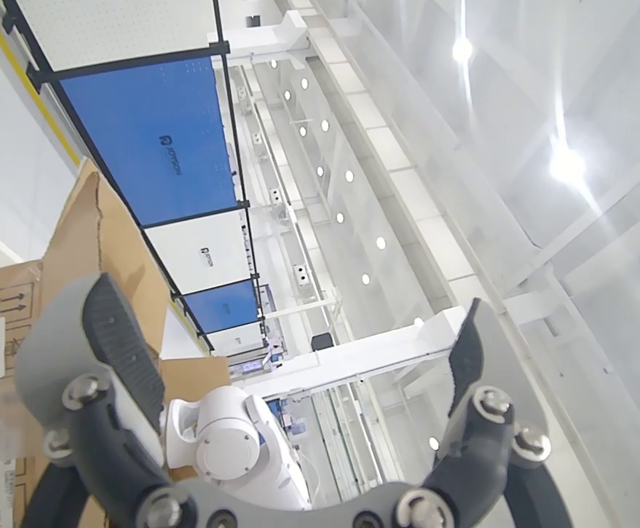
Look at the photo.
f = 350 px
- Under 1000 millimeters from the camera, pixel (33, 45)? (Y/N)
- N
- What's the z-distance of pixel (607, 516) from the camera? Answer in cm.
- 418.7 centimeters
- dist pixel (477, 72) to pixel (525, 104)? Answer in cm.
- 93.5 centimeters
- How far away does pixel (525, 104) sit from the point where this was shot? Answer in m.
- 4.603 meters
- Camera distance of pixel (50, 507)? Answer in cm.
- 6.8 centimeters
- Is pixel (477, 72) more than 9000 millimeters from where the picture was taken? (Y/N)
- N
